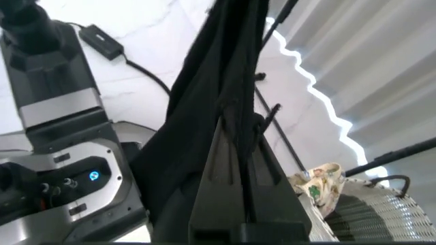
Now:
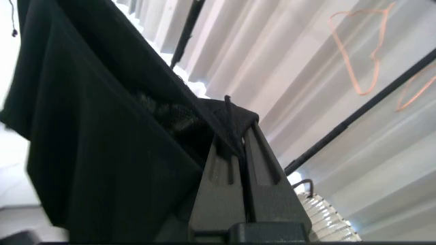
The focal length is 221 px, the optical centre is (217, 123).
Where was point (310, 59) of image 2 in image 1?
out of view
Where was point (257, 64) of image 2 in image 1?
[371, 39]
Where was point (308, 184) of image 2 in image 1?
[402, 181]
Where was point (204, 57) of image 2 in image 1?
[306, 24]
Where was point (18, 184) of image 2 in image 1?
[130, 108]
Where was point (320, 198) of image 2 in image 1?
[413, 202]
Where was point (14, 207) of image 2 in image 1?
[131, 123]
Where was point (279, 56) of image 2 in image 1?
[405, 30]
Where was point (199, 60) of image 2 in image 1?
[300, 27]
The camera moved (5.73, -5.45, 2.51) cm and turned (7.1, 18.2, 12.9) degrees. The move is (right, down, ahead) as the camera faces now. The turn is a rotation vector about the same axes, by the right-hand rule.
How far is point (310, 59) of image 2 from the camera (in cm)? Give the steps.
Same point in image 1: out of view, so can't triangulate
Estimated depth ≈ 118.6 cm
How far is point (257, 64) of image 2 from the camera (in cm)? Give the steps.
Same point in image 1: (371, 39)
Lens distortion: small
With the camera's turn undone = (371, 39) rotated by (-7.1, -18.2, -12.9) degrees = (265, 58)
Parallax in x = 265 - 257 = 8 px, too small to triangulate
Estimated depth ≈ 137.5 cm
